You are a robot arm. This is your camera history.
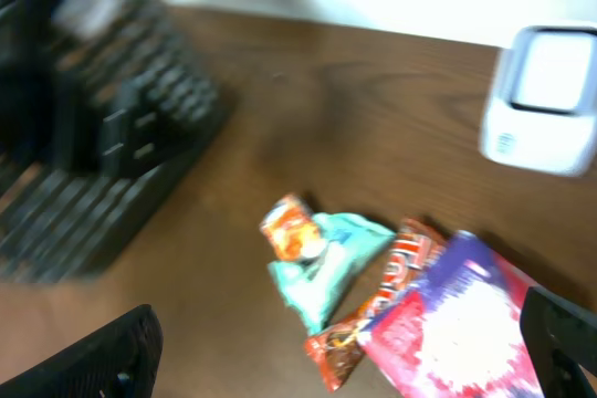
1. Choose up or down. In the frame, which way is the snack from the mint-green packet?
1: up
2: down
2
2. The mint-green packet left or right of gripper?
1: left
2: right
1
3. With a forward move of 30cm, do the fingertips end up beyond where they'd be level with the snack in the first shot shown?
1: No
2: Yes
2
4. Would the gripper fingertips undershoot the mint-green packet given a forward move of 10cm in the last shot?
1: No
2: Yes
2
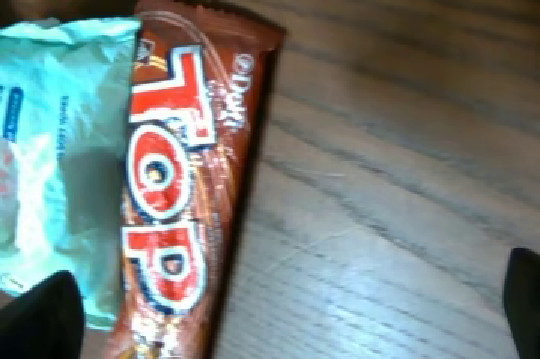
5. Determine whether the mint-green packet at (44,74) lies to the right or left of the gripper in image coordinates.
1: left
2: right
1
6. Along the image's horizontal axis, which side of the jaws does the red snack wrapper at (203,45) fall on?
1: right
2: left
2
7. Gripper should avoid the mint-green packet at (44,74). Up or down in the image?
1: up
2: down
2
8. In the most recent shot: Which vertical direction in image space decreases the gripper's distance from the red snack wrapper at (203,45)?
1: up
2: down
1
